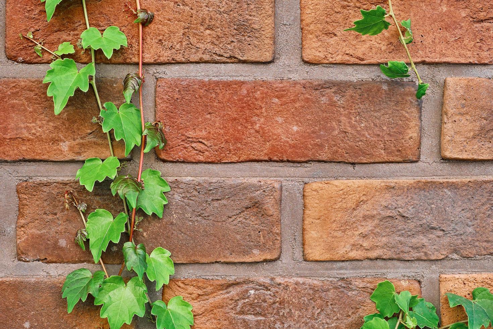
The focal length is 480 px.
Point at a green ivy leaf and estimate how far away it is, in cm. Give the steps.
Position in the image: (66, 81)
Endpoints: (53, 96), (90, 62)
Size in pixels = √((90 − 53)² + (96 − 62)²) = 50 px
Physical size ≈ 3.9 cm
Distance from the camera = focal length × physical size ÷ size in pixels = 480 × 3.9 ÷ 50 = 37.4 cm
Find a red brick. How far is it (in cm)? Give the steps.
Position in the image: (178, 230)
Endpoints: (18, 222), (279, 220)
Size in pixels = √((279 − 18)² + (222 − 220)²) = 261 px
Physical size ≈ 21.3 cm
Distance from the camera = focal length × physical size ÷ size in pixels = 480 × 21.3 ÷ 261 = 39.2 cm
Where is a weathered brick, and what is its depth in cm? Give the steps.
Position in the image: (288, 120)
Endpoints: (158, 118), (418, 124)
Size in pixels = √((418 − 158)² + (124 − 118)²) = 260 px
Physical size ≈ 21.3 cm
Distance from the camera = focal length × physical size ÷ size in pixels = 480 × 21.3 ÷ 260 = 39.3 cm
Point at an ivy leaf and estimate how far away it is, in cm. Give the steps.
Position in the image: (123, 124)
Endpoints: (107, 101), (138, 145)
Size in pixels = √((138 − 107)² + (145 − 101)²) = 54 px
Physical size ≈ 4.3 cm
Distance from the camera = focal length × physical size ÷ size in pixels = 480 × 4.3 ÷ 54 = 38.2 cm
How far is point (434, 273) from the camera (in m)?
0.400
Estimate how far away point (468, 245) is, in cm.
39.8
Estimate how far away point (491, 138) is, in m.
0.395
